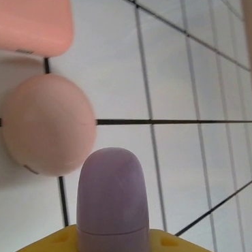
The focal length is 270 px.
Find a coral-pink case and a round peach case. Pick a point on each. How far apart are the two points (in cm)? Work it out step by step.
Coral-pink case: pixel (8, 15), depth ≈ 11.2 cm
Round peach case: pixel (49, 123), depth ≈ 12.1 cm
Difference across the image ≈ 4.7 cm
Depth difference = 12.1 − 11.2 = 0.9 cm
Distance = √(difference across the image² + depth difference²) = √(4.7² + 0.9²) = 4.8 cm
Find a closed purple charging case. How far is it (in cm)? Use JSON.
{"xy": [114, 192], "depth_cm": 6.9}
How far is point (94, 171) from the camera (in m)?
0.072
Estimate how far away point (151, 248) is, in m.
0.078
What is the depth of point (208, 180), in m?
0.304
